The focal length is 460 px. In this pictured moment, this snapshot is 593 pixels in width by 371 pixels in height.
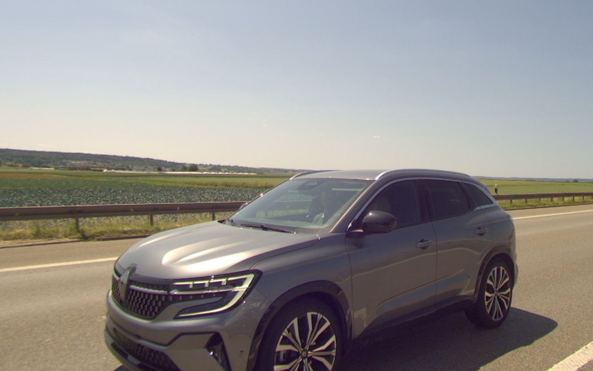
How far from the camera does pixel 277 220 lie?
4.84 m

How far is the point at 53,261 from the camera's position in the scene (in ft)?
27.7

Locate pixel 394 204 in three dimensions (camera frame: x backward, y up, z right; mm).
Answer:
(-3811, -155, 824)

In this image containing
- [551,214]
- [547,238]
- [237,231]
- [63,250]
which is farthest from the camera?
[551,214]

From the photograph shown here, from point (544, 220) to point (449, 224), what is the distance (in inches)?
605

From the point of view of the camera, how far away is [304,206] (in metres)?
4.97

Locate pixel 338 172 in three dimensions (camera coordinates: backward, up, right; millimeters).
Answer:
(-5270, 139, 500)

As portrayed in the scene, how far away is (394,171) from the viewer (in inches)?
180

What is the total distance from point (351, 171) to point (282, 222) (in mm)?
1359

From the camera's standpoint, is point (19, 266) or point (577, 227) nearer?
point (19, 266)

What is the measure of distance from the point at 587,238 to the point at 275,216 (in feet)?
34.6

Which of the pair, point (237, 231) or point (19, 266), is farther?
point (19, 266)

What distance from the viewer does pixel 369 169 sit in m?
5.05

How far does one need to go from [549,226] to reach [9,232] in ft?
53.4

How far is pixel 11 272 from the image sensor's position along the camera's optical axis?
7554 millimetres

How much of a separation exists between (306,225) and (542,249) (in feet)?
26.8

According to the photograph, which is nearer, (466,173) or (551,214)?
(466,173)

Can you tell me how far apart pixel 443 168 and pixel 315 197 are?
1380 mm

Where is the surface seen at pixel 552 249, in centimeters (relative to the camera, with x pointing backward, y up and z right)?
(-991, -136, 563)

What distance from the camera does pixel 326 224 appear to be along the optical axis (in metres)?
4.03

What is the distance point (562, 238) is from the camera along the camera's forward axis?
11.9 meters

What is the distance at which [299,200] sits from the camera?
16.3 feet

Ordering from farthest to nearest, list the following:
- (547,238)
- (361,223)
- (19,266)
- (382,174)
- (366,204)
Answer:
1. (547,238)
2. (19,266)
3. (366,204)
4. (382,174)
5. (361,223)
